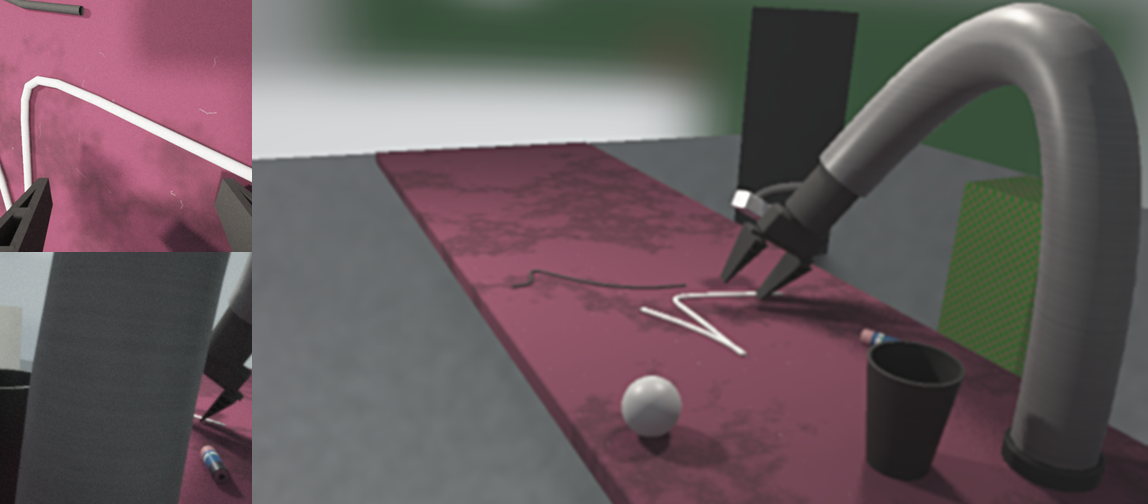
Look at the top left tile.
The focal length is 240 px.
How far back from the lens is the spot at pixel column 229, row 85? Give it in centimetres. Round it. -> Roughly 10 cm
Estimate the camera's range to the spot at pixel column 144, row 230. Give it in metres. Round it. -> Roughly 0.13 m
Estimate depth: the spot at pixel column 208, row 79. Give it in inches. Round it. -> Roughly 4 in
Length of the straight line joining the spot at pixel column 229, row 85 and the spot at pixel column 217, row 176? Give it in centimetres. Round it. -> Roughly 4 cm
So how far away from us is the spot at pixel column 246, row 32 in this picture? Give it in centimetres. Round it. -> Roughly 9 cm
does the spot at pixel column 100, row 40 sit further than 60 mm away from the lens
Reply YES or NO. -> YES
